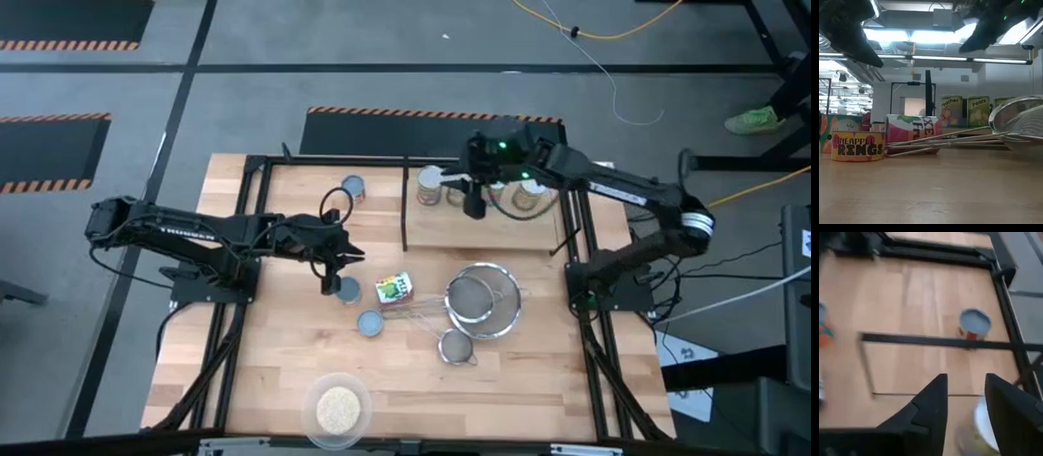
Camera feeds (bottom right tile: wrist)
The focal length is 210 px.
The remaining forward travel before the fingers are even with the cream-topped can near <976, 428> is 8 cm.
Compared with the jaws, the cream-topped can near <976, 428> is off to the right.
